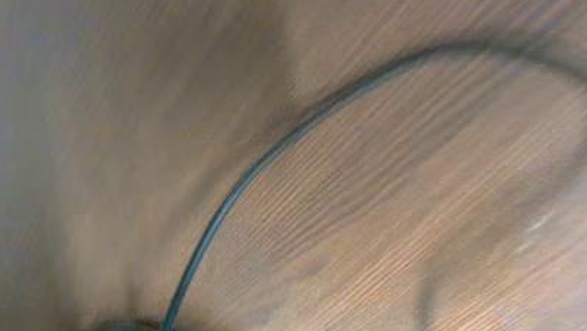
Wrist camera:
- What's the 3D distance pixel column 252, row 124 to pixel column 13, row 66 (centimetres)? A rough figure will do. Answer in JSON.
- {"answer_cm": 19}
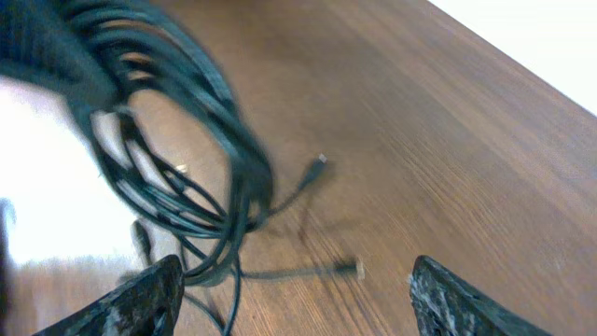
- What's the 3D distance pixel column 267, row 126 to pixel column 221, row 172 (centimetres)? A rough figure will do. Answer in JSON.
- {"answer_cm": 9}
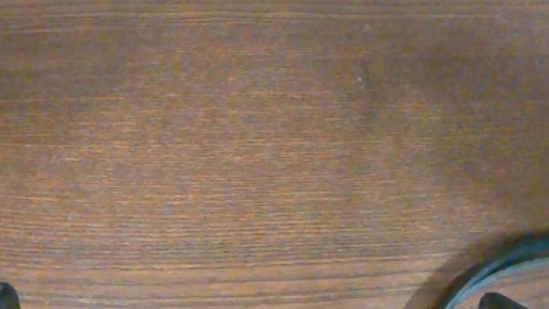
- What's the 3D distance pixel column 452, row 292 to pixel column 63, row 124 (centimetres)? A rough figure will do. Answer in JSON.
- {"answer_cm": 24}
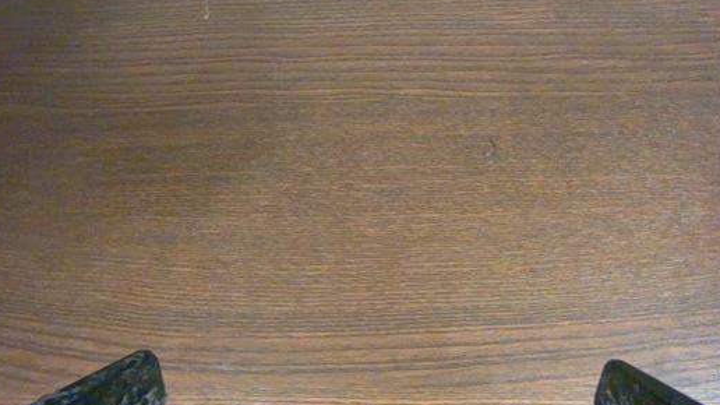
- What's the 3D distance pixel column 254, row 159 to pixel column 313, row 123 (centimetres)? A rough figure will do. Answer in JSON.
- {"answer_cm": 4}
